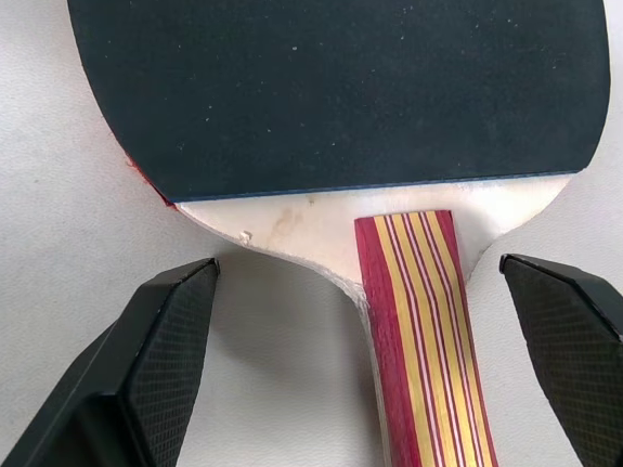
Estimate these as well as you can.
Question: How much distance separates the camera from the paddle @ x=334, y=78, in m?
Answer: 0.102 m

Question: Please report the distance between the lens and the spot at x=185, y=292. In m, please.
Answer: 0.081 m

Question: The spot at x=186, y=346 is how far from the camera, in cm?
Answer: 8.0 cm

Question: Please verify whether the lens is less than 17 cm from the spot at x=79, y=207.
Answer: yes

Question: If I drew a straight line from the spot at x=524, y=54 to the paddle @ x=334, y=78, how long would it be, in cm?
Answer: 5.7 cm

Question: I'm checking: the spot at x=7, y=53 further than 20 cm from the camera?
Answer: no

